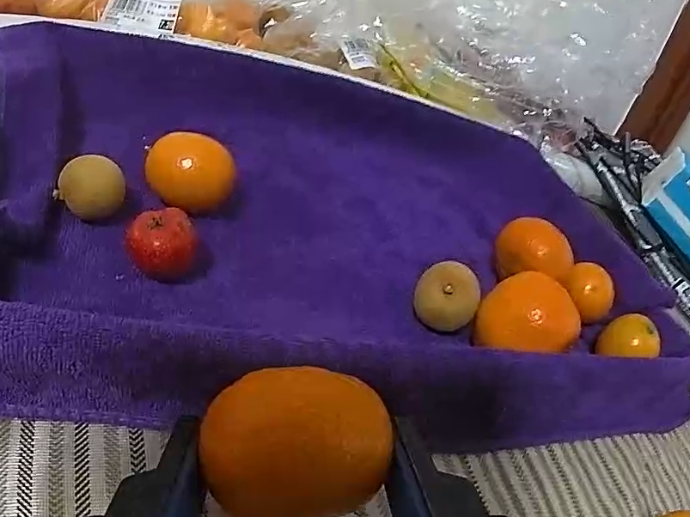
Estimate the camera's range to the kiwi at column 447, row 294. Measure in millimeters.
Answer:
~197 millimeters
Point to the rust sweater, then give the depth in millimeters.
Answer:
I don't see any rust sweater in this image.
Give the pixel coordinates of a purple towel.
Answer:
column 305, row 181
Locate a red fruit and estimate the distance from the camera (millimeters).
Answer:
column 161, row 243, 169 millimeters
